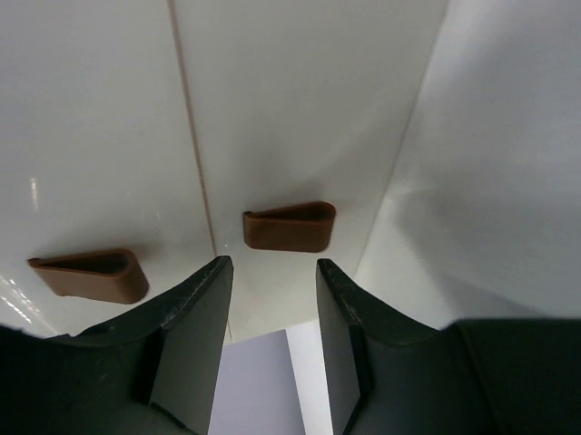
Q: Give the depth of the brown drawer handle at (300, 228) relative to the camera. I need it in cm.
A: 13.9 centimeters
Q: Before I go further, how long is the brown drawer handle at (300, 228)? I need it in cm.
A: 3.4 centimeters
